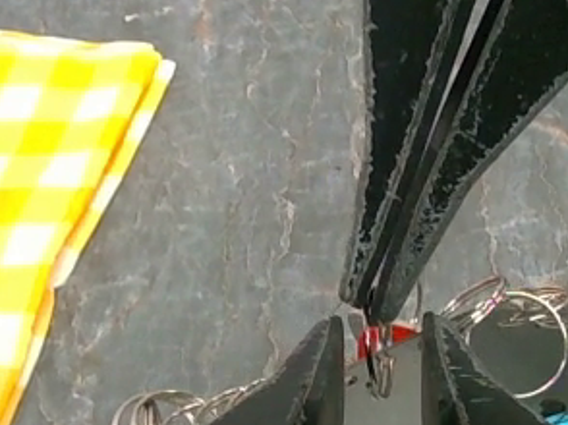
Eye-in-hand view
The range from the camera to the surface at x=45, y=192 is 418 millimeters.
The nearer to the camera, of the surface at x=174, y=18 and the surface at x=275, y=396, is the surface at x=275, y=396.
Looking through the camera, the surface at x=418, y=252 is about 131 millimeters away.
